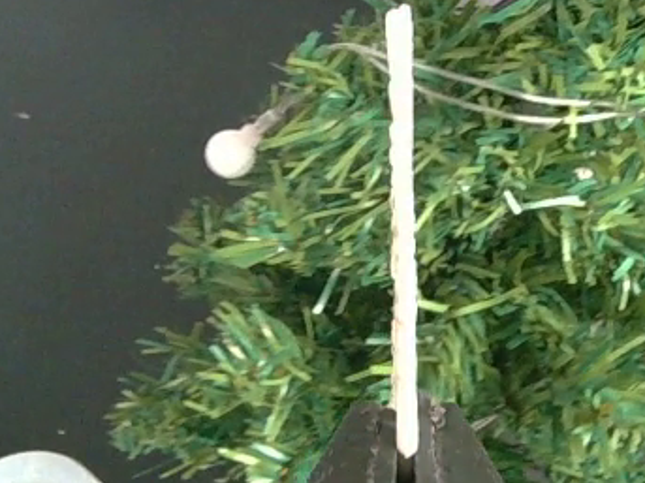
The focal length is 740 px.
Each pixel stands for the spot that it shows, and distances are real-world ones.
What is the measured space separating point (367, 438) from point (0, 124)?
626mm

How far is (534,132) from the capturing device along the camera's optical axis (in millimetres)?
192

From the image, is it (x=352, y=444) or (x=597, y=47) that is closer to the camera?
(x=352, y=444)

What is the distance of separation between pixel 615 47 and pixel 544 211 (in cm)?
6.5

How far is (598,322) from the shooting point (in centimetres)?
22.2

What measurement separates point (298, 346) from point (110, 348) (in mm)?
338

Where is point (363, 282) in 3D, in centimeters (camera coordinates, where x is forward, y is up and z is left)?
(21.7, -1.2, -1.2)

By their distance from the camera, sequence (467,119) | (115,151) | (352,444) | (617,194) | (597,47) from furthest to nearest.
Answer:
(115,151)
(617,194)
(467,119)
(597,47)
(352,444)

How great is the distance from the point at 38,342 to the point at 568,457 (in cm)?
41.4

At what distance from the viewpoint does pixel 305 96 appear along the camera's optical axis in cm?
19.8

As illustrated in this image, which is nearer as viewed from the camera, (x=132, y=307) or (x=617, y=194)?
(x=617, y=194)

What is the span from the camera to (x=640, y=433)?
0.21 metres

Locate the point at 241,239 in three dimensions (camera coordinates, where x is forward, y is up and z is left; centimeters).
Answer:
(21.5, 0.1, 2.2)

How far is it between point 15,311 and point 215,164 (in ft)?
1.21

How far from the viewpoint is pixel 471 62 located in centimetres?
18.5

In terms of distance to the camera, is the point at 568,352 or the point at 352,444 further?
the point at 568,352

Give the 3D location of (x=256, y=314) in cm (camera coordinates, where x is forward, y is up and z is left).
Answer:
(22.5, -2.1, 1.9)

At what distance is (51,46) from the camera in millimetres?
686

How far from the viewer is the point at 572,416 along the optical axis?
210 mm

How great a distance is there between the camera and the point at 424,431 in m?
0.08

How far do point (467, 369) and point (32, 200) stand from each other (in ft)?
1.55

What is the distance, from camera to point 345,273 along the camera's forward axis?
222 millimetres

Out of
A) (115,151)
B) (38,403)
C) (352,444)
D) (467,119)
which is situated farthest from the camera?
(115,151)
